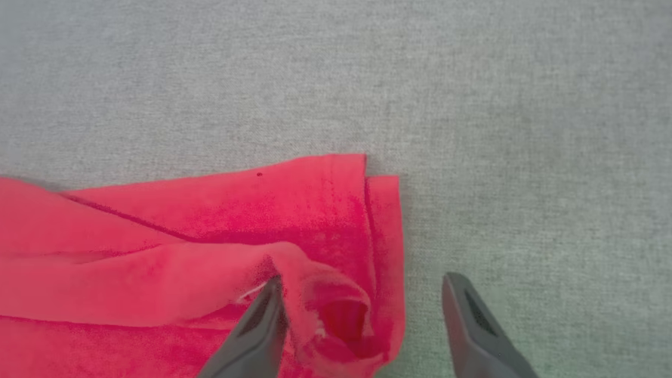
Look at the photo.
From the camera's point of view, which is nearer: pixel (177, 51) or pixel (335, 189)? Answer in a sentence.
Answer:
Pixel (335, 189) is closer to the camera.
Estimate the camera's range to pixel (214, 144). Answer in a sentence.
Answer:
It's roughly 20.2 centimetres from the lens.
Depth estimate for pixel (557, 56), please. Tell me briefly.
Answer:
Looks like 16.1 centimetres.
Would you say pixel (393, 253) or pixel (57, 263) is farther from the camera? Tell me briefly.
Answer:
Pixel (57, 263).
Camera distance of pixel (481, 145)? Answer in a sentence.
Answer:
That's 16.0 centimetres.
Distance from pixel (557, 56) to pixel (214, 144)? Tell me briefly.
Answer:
Somewhere around 16.8 centimetres.
